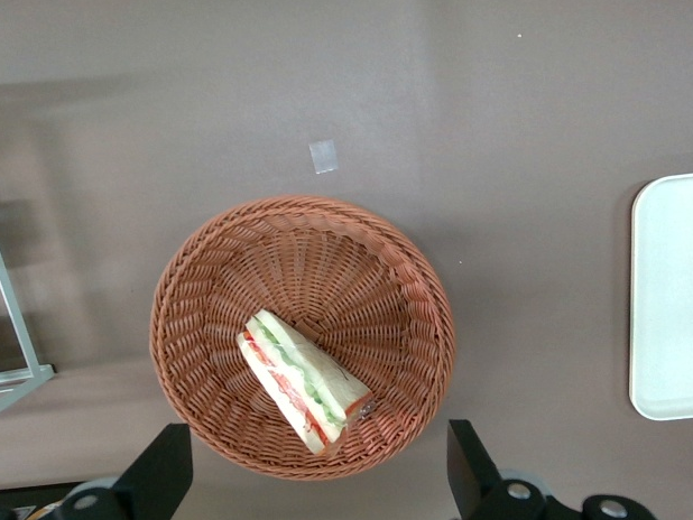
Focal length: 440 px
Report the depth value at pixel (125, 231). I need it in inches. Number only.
18.2
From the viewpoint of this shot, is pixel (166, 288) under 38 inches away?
yes
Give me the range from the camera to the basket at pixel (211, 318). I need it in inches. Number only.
18.4
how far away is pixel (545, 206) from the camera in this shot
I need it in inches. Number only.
17.4
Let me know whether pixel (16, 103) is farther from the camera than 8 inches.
yes
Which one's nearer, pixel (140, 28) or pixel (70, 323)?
pixel (140, 28)
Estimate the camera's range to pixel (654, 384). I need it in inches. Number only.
18.5
